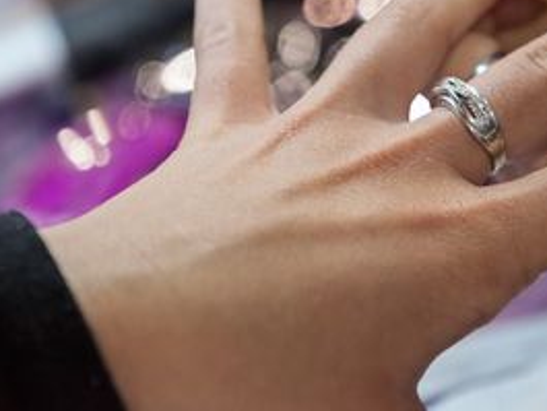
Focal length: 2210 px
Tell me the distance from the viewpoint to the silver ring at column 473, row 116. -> Around 43.5 centimetres.
